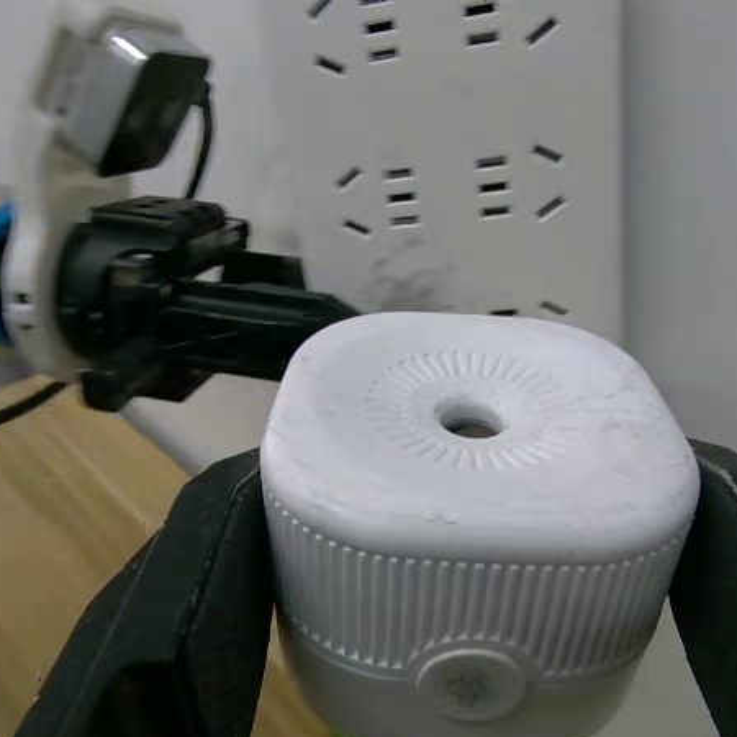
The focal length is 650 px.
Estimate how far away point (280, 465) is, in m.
0.076
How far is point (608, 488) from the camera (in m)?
0.074
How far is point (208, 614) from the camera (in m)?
0.065
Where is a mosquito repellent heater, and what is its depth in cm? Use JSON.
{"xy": [477, 500], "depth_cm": 7.1}
